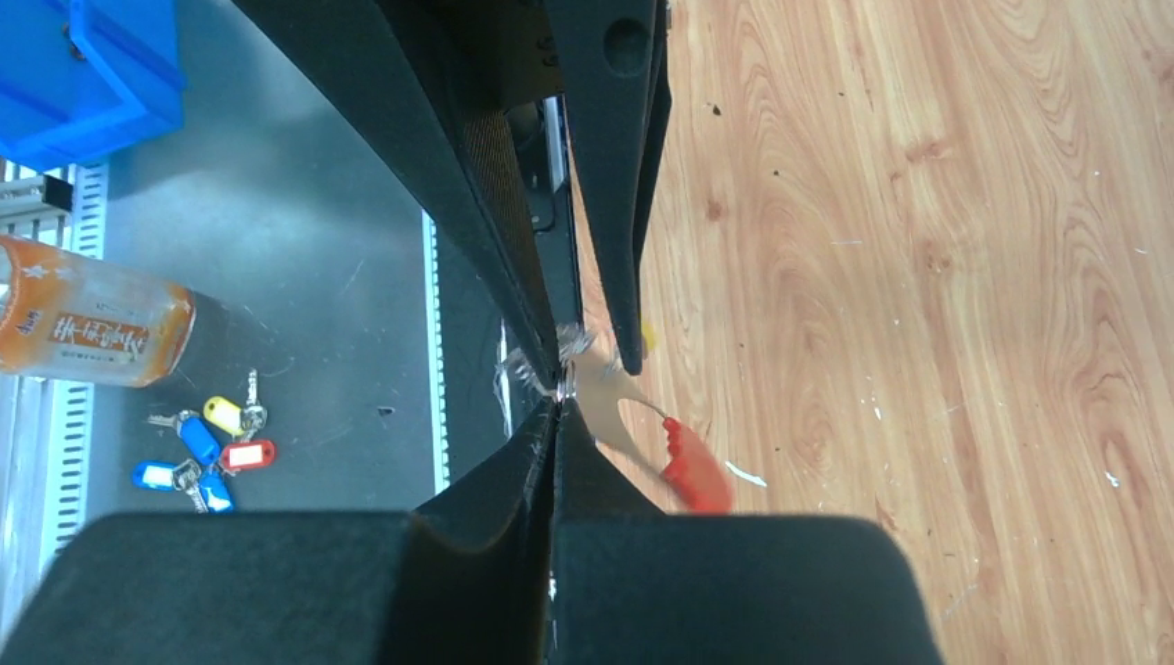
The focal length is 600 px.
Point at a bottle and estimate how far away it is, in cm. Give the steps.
Position in the image: (90, 327)
Edges: (85, 381), (99, 260)
Apparent span = sqrt((99 - 85)^2 + (381 - 260)^2) = 122 px
Physical span ≈ 9.9 cm
Distance from the camera = focal length * physical span / apparent span = 600 * 9.9 / 122 = 48.7 cm
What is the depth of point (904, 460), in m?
0.427
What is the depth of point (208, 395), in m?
0.532
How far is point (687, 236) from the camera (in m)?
0.486
